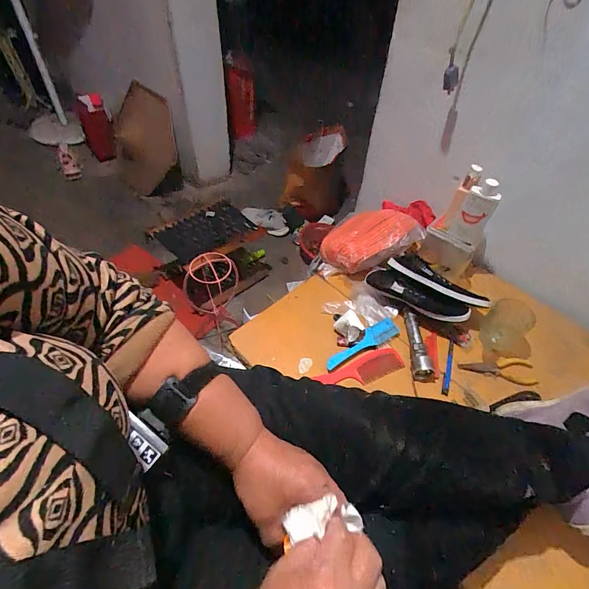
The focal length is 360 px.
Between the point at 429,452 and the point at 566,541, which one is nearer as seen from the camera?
the point at 429,452

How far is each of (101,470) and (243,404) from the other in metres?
0.165

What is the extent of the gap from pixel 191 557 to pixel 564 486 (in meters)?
0.468

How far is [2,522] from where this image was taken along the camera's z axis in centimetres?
17.1

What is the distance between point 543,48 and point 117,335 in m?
0.804

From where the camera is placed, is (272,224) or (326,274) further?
(272,224)

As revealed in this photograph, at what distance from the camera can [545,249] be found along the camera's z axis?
2.569 feet

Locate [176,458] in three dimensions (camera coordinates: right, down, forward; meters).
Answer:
(-0.119, 0.164, 0.357)

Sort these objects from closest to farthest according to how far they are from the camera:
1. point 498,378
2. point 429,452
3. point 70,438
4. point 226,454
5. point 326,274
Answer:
1. point 70,438
2. point 226,454
3. point 429,452
4. point 498,378
5. point 326,274

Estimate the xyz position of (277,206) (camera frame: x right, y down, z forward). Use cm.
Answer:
(-7.5, -38.4, 156.1)

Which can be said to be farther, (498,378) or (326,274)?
(326,274)

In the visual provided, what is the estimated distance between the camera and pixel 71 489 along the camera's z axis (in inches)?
7.68

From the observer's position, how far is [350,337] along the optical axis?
0.732 metres

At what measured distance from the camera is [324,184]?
4.527 feet

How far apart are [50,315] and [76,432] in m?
0.106

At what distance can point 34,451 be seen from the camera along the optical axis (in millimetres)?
190

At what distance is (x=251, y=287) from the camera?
4.830 ft

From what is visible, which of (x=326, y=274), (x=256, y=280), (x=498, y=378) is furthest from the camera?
(x=256, y=280)

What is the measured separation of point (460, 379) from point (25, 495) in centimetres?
70.7

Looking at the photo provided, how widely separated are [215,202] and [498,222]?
92.7 centimetres

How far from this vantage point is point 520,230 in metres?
0.767

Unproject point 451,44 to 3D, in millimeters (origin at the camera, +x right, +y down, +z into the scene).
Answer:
(281, -447, 636)

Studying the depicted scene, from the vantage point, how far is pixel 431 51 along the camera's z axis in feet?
2.064
